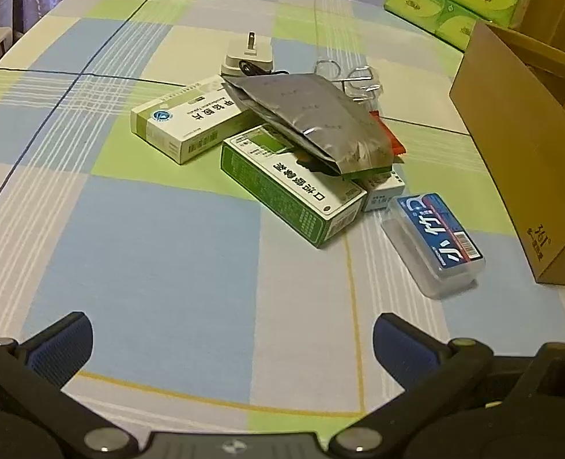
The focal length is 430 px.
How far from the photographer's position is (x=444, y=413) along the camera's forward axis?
0.074 meters

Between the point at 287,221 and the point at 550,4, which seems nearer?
the point at 287,221

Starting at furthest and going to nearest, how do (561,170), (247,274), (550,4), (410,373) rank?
1. (550,4)
2. (561,170)
3. (247,274)
4. (410,373)

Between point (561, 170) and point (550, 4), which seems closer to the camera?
point (561, 170)

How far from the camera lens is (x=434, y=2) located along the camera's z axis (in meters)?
0.708

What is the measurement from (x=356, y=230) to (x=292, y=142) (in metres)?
0.093

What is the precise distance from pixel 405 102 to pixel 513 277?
10.87 inches

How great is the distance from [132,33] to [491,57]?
0.471 metres

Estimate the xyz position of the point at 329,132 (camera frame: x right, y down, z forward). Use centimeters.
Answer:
(3.9, -7.9, 34.8)

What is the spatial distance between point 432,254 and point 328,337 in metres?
0.107

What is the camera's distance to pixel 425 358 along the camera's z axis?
0.105 meters

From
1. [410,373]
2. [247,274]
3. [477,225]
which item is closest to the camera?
[410,373]

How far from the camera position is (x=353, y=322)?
0.294 meters

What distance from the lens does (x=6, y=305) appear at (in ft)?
0.788

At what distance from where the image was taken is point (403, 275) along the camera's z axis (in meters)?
0.329

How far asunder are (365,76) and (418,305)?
0.345 m

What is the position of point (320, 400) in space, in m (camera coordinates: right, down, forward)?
(0.025, 0.105, 0.251)

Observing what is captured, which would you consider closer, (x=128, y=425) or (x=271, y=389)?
(x=128, y=425)

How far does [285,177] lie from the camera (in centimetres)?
33.7

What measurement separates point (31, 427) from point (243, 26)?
2.080 feet

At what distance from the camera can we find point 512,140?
41.9 centimetres

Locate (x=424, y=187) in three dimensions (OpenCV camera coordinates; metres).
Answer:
(0.142, -0.040, 0.412)

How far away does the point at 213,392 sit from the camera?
24.1 centimetres
